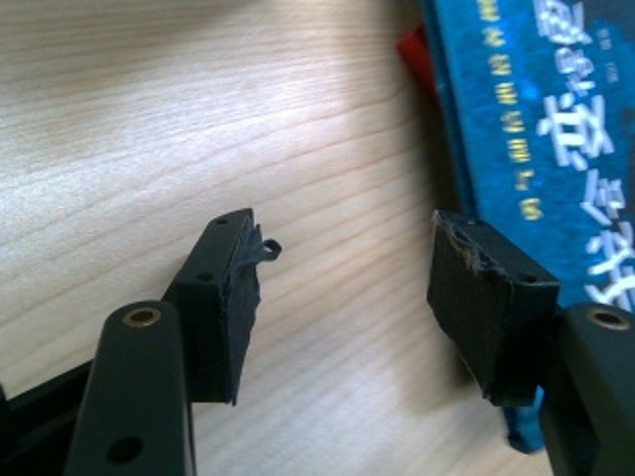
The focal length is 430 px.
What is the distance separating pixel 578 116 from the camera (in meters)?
0.16

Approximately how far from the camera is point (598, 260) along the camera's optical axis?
149 millimetres

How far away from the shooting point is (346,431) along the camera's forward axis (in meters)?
0.12

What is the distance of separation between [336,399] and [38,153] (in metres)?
0.10

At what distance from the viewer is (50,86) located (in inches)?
3.87

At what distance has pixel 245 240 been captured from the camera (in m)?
0.09

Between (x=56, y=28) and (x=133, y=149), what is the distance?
0.110 feet

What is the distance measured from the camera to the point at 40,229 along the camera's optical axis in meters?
0.09

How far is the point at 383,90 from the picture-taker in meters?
0.15

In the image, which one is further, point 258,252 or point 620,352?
point 258,252

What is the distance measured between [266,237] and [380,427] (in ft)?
0.22

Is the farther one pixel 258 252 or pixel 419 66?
pixel 419 66

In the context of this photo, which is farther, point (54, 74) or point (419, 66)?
point (419, 66)

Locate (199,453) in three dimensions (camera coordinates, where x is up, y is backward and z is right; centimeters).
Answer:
(-5.2, -10.3, -2.9)

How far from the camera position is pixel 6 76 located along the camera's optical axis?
94mm

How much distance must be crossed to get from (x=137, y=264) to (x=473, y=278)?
76 mm

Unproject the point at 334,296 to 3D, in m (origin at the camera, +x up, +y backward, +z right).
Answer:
(-0.017, -0.129, 0.005)
